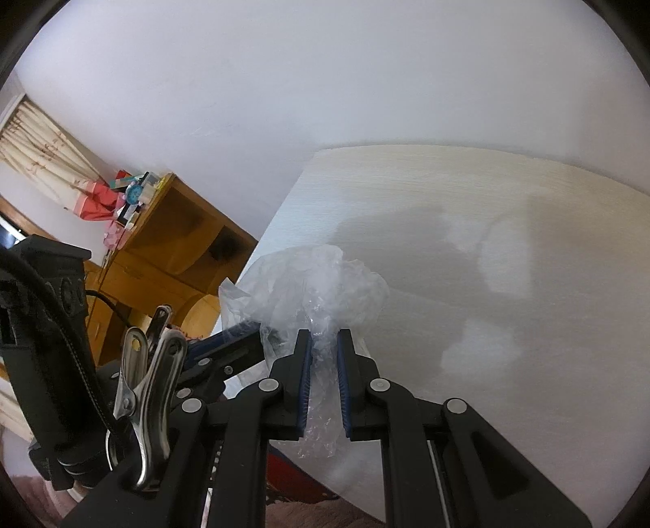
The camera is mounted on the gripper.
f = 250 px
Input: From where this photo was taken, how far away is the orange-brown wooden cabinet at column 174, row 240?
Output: about 1.273 m
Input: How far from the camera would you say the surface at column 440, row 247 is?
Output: about 0.210 m
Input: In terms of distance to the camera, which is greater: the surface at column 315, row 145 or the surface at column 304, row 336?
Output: the surface at column 315, row 145
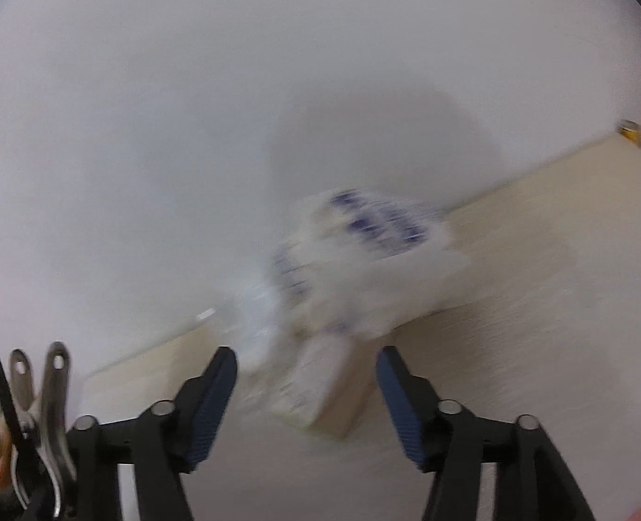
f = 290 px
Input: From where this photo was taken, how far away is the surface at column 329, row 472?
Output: about 0.193 m
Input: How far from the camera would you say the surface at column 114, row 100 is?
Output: about 0.182 m
